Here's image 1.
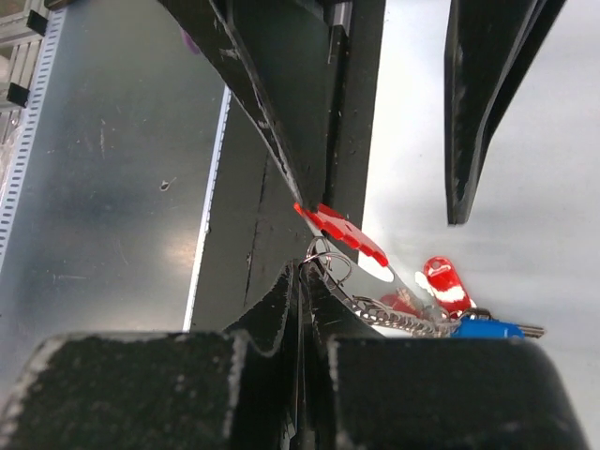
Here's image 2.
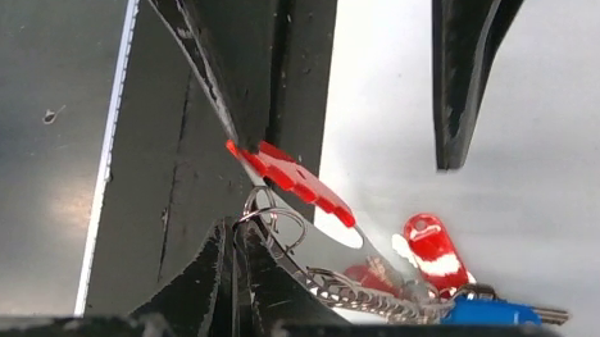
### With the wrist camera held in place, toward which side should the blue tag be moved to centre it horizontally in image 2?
Left

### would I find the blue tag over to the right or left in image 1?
Right

